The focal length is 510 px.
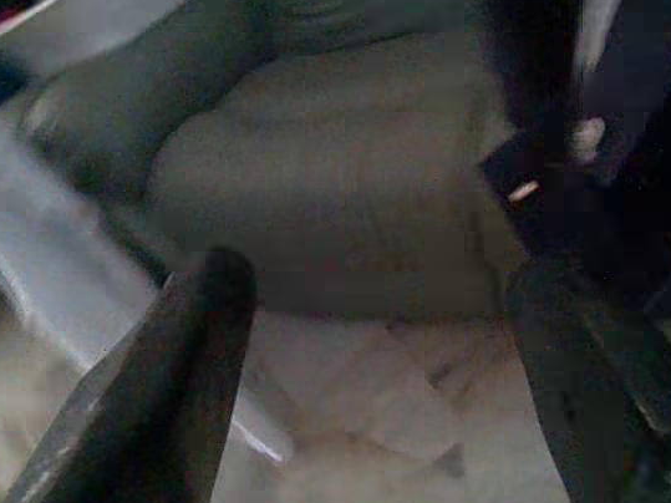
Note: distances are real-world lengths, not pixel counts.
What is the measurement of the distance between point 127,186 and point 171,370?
2.807 ft

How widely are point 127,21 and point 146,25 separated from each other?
0.034 metres

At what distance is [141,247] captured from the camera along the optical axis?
987 mm

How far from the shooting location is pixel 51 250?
0.615 m

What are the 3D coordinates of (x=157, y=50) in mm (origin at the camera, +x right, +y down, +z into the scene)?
(-314, -354, 888)

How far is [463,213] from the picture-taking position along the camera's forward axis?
61.6cm

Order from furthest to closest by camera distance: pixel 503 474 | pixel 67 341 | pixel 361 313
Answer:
pixel 361 313 > pixel 503 474 > pixel 67 341

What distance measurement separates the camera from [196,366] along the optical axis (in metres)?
0.069

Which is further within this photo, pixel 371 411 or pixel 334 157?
pixel 371 411

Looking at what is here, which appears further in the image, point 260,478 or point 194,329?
point 260,478

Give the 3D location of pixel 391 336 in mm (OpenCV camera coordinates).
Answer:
(105, 161, 955)

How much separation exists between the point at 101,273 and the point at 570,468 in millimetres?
717

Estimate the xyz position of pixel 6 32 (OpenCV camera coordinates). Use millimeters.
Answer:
(-590, -393, 910)

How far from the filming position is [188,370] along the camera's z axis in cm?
6.7

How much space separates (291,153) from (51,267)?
1.108 feet

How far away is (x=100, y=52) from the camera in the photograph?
34.61 inches

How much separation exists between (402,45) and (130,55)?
0.468 meters

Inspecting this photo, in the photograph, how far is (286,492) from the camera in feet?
2.757

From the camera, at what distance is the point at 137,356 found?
0.212 ft

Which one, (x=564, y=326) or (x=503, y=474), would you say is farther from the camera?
(x=503, y=474)

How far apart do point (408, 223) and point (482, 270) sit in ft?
0.425

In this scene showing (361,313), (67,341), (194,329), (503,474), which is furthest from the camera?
(361,313)

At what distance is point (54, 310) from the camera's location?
57.9 cm
